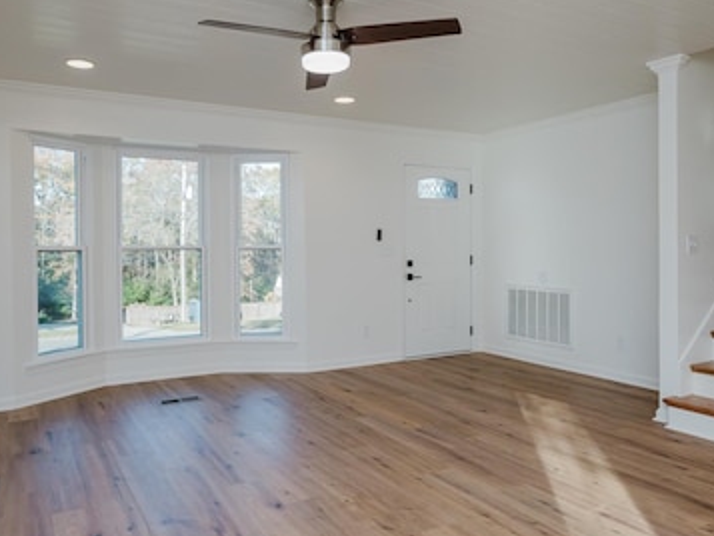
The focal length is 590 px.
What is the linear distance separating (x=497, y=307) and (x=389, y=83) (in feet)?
10.2

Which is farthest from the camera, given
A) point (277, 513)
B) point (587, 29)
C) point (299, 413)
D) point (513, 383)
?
point (513, 383)

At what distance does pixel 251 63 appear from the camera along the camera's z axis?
3.92 meters

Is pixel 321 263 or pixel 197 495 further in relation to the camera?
pixel 321 263

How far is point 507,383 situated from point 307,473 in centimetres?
268

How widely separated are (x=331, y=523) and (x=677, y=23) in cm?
326

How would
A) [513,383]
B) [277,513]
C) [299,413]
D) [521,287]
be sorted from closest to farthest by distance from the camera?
[277,513] → [299,413] → [513,383] → [521,287]

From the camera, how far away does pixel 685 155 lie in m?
4.15

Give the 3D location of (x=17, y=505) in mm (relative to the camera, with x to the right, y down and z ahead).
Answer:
(-1611, 1123, 2644)

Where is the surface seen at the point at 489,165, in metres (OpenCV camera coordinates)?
(1.44, -1.13, 6.73)

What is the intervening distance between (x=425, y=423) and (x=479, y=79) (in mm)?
2535

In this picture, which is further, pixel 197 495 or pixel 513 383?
pixel 513 383

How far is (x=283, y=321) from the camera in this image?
18.7ft

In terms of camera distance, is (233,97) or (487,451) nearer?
(487,451)

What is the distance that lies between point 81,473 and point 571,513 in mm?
2489

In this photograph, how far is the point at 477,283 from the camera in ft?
22.3

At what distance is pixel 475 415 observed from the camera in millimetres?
4318

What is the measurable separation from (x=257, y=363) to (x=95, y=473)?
8.41ft

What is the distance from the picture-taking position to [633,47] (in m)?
3.91

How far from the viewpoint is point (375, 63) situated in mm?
4002

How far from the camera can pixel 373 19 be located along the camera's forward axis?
10.7ft

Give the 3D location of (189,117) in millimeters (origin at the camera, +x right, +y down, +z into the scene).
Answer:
(-1435, -1276, 4970)

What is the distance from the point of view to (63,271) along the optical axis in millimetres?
4642
